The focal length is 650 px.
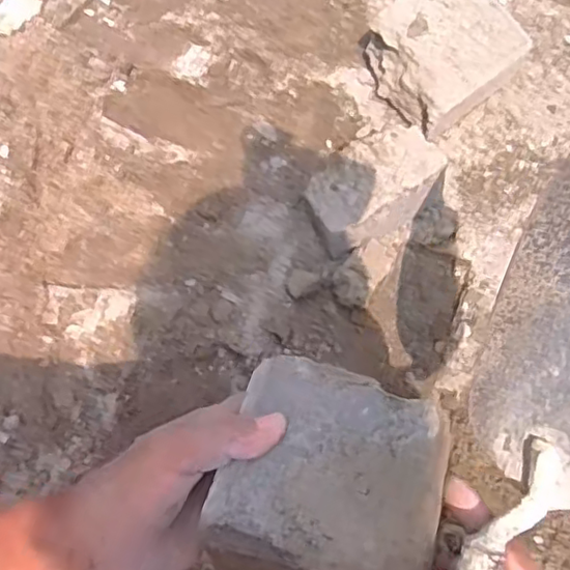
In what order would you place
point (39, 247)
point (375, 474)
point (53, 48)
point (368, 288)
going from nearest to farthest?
point (375, 474)
point (368, 288)
point (39, 247)
point (53, 48)

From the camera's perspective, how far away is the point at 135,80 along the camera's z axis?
2.071ft

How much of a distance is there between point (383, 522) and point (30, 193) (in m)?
0.453

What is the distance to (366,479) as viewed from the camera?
1.010 ft

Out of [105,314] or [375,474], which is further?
[105,314]

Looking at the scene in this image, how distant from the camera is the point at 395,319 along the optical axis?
0.533 metres

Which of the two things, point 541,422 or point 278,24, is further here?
point 278,24

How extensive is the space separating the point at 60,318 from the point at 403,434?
35.1 cm

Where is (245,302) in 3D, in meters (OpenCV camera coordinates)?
(-0.033, 0.014, 0.549)

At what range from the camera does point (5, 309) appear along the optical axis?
0.564 metres

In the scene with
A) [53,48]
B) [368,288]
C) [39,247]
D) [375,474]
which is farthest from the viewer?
[53,48]

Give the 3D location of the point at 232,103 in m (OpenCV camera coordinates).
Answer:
(-0.050, -0.173, 0.621)

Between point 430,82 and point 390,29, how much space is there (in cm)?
5.9

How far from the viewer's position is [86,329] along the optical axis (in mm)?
554

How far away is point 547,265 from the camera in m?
0.306

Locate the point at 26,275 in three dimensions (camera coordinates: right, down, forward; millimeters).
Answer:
(-227, -9, 580)

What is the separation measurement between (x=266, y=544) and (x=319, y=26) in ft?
1.654

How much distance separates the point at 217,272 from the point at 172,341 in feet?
0.227

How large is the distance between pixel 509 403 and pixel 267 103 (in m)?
0.396

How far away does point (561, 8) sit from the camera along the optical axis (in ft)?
1.991

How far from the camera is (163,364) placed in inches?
21.04

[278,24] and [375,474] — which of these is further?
[278,24]

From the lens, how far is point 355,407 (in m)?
0.327
